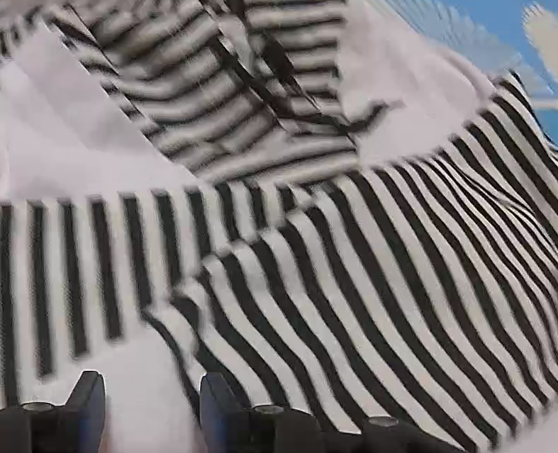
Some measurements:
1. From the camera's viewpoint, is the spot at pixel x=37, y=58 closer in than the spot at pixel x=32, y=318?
no
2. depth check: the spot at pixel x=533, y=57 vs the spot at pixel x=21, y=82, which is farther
I think the spot at pixel x=533, y=57.
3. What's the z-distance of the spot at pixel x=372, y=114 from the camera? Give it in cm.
Roughly 34.6 cm.
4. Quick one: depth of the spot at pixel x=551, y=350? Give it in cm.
Roughly 28.7 cm from the viewpoint.
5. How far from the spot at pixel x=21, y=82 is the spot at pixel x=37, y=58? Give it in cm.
Looks like 1.6 cm.
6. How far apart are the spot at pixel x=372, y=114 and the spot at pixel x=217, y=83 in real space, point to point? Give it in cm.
Approximately 11.7 cm.
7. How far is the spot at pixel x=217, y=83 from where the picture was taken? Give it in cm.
Maybe 27.9 cm.
